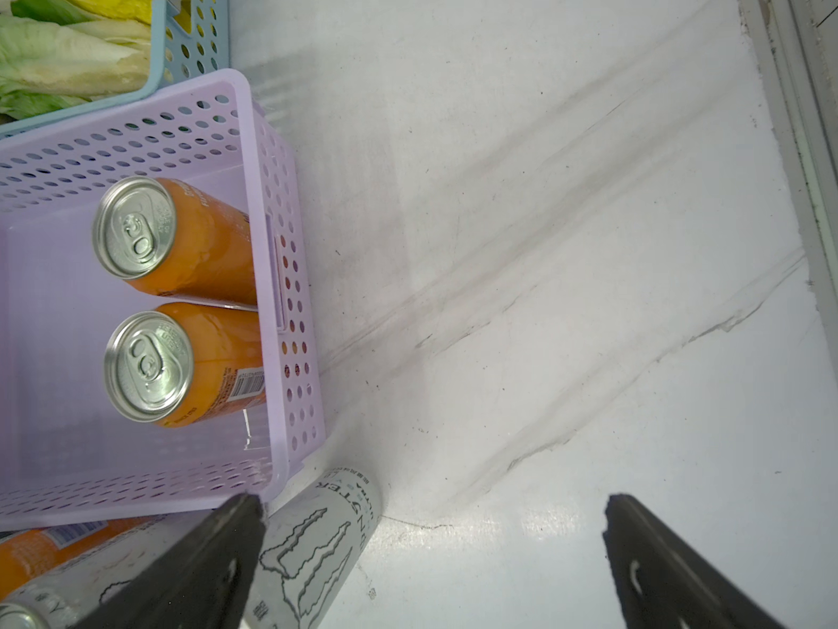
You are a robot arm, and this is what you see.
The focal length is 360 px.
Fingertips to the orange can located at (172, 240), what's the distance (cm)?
Close to 19.1 cm.

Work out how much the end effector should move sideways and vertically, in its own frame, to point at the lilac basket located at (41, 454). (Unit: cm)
Move the gripper 36.3 cm left and 16.9 cm down.

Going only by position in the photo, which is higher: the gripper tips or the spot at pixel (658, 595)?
The gripper tips are higher in the photo.

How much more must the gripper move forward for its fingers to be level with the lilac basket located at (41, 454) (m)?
0.172 m ahead.

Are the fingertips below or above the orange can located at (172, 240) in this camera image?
The fingertips appear below the orange can located at (172, 240) in the camera image.

